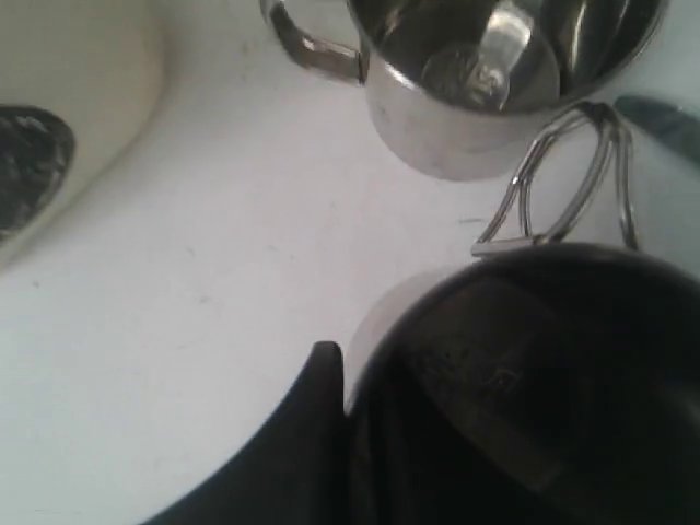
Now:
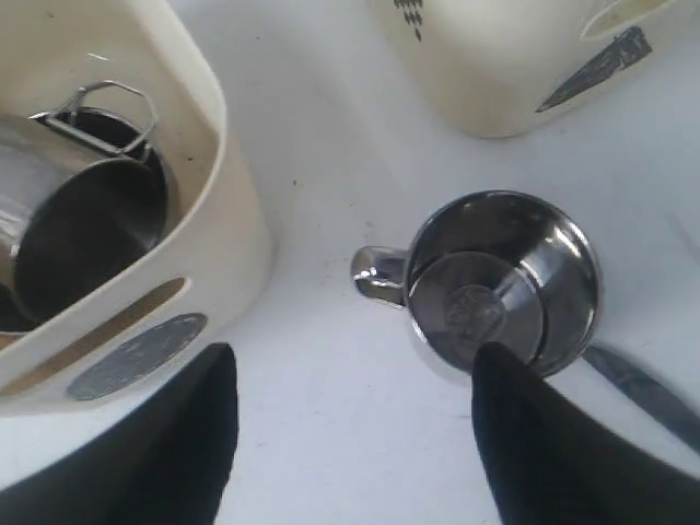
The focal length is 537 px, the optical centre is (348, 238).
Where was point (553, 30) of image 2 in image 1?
out of view
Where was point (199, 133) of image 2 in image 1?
out of view
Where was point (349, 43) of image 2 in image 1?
out of view
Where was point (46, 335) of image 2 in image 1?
out of view
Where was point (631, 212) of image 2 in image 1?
out of view
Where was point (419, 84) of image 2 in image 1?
out of view
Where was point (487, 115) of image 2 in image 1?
out of view
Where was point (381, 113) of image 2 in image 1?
out of view
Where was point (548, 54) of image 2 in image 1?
out of view
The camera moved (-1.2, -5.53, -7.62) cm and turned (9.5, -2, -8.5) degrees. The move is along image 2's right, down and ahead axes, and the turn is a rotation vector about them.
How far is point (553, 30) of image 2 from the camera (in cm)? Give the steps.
Match in image 1: out of view, so can't triangulate
Depth by eye ~ 22.7 cm
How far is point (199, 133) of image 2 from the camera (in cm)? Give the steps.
Match in image 1: out of view, so can't triangulate
Depth by eye ~ 34.3 cm
